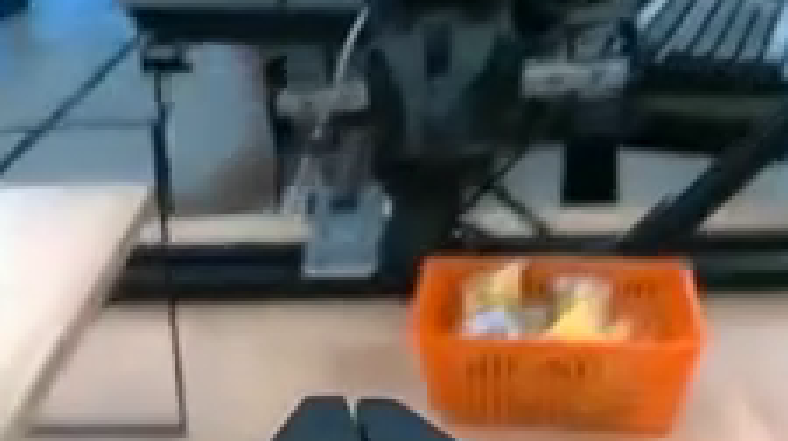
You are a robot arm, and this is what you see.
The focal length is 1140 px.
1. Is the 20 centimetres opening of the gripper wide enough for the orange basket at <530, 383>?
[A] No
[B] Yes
B
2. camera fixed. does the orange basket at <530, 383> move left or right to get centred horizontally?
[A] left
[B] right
A
